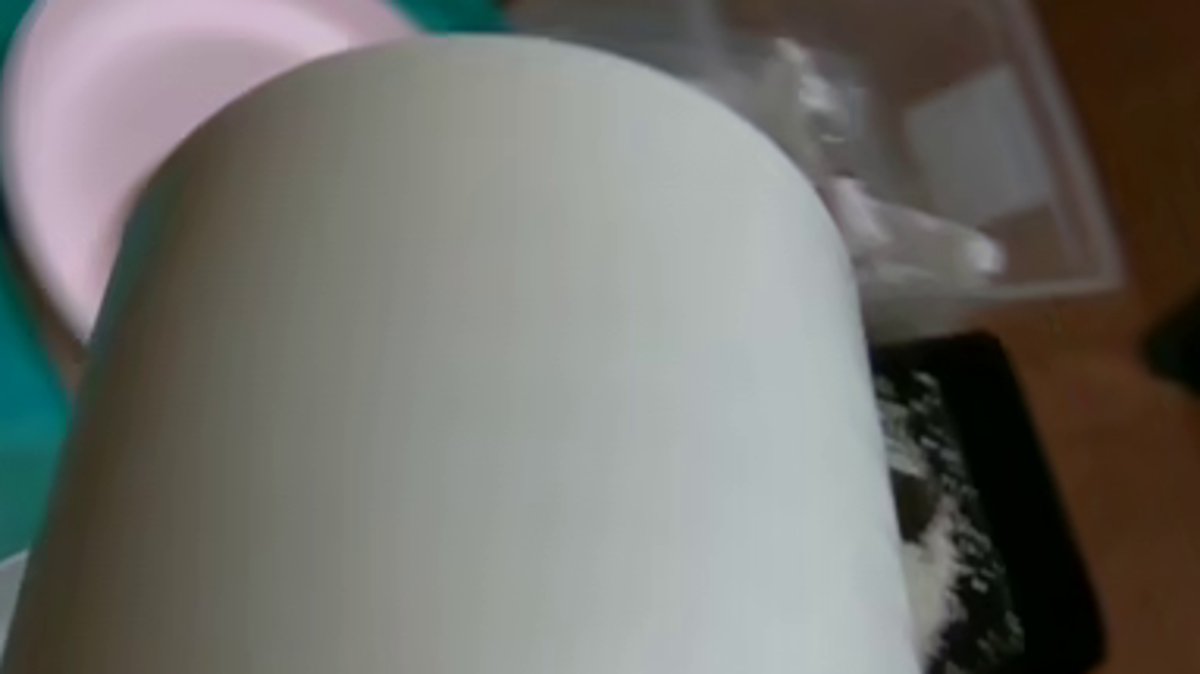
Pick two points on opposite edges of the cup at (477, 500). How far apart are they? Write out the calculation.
Actual span ≈ 6.4 cm
Edges: (54, 500), (888, 500)
Apparent span = 888 − 54 = 834 px
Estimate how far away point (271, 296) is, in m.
0.07
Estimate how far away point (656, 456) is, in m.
0.07
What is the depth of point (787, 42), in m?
0.51
